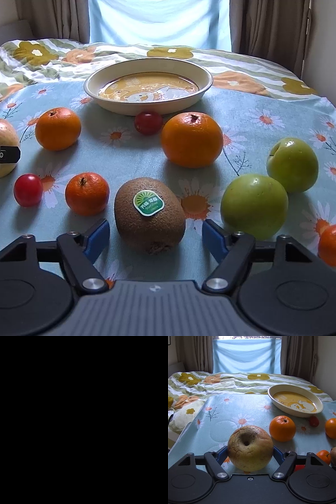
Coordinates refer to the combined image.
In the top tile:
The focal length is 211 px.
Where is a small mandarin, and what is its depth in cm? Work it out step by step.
Pixel: (87, 194)
Edge pixels: (87, 172), (87, 216)
Span in the image = 216 - 172 = 44 px
Physical span ≈ 3.7 cm
Depth = focal length × physical span / span in the image = 211 × 3.7 / 44 = 17.7 cm
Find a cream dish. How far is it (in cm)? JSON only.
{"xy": [148, 84], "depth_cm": 34.1}
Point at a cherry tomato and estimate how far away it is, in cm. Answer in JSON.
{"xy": [28, 190], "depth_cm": 17.3}
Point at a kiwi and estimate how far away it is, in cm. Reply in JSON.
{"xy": [150, 215], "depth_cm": 13.5}
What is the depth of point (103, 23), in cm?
137.0
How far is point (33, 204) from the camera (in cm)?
17.8
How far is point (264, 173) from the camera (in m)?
0.20
